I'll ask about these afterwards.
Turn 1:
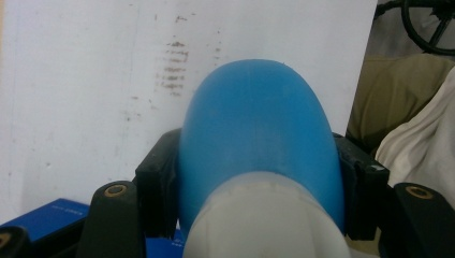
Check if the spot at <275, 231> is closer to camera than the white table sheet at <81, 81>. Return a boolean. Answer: true
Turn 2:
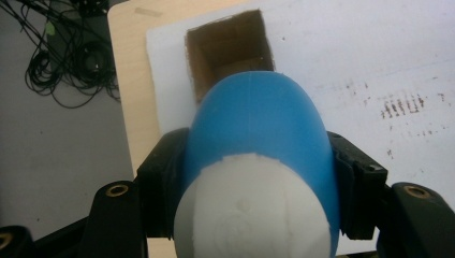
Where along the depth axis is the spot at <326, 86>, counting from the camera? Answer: approx. 43.1cm
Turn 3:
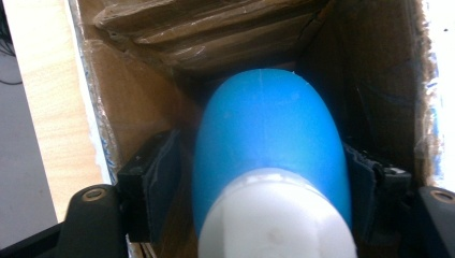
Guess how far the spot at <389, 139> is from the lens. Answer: approx. 7.1cm
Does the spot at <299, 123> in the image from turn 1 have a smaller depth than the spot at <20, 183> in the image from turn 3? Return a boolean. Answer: true
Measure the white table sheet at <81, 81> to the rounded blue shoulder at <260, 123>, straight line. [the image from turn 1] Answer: approx. 34.2cm
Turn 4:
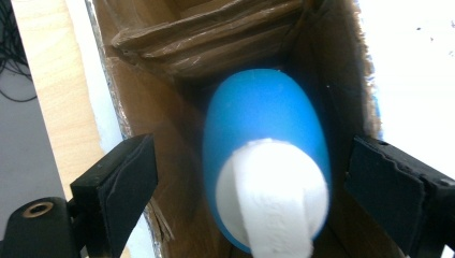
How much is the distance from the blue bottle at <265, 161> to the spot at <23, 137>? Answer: approx. 136.6cm
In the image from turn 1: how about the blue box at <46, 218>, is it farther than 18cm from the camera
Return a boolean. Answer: true
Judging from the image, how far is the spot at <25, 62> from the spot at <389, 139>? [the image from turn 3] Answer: approx. 37.8cm
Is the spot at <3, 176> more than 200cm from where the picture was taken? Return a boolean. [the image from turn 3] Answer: false
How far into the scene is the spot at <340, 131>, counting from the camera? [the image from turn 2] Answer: approx. 42.4cm
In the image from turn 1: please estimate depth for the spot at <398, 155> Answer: approx. 38.9cm
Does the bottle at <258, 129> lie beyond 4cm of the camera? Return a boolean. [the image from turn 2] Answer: true
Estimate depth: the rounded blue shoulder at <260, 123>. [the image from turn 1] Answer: approx. 8.1cm
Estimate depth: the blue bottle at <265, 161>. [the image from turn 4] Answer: approx. 6.6cm
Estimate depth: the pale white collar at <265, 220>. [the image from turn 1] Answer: approx. 5.7cm
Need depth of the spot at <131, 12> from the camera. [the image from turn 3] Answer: approx. 8.4cm
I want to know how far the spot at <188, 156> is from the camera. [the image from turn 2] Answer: approx. 8.7cm
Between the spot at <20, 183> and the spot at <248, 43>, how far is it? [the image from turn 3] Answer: approx. 132.9cm
